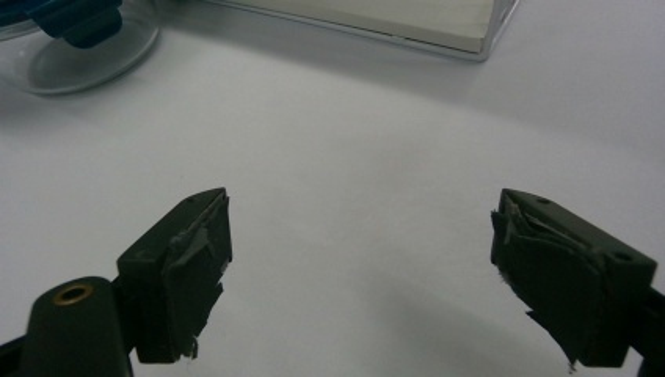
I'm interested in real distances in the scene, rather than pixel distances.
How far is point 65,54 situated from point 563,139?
1.224 ft

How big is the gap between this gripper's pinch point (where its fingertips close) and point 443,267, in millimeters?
60

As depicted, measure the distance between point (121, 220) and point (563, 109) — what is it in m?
0.251

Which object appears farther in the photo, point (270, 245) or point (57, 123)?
point (57, 123)

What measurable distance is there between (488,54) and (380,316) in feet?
0.577

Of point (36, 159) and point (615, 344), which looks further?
point (36, 159)

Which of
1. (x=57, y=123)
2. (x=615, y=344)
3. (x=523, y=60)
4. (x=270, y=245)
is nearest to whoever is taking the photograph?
(x=615, y=344)

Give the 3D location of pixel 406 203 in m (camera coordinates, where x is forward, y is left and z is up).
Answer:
(0.168, -0.037, -0.008)

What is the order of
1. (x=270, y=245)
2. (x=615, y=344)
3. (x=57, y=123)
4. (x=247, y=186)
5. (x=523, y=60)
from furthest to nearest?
(x=57, y=123)
(x=523, y=60)
(x=247, y=186)
(x=270, y=245)
(x=615, y=344)

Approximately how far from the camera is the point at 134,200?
0.191m

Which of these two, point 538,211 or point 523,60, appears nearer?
point 538,211

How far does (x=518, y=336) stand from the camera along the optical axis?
0.424 feet

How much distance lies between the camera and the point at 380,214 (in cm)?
16.7

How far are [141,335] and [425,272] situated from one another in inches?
4.45

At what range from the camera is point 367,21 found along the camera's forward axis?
23.9 cm

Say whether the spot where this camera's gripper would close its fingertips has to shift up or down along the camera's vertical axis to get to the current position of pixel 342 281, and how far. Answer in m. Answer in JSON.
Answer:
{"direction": "down", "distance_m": 0.035}

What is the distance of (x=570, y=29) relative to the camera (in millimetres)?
225

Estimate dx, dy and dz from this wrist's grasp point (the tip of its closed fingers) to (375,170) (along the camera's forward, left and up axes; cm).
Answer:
(6.9, -1.4, 1.6)

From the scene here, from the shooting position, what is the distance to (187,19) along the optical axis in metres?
0.301

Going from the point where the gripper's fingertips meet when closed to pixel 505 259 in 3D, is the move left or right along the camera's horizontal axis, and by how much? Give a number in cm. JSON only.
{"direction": "right", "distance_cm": 3.6}

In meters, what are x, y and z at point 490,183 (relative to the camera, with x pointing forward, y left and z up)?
(0.169, -0.079, 0.003)

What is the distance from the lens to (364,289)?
14.7 cm

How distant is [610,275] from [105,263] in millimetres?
198

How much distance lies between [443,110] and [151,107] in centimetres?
19.5

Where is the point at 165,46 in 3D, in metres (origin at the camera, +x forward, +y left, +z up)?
(0.281, 0.138, 0.117)

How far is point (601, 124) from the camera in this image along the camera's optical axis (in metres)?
0.179

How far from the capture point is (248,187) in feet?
0.610
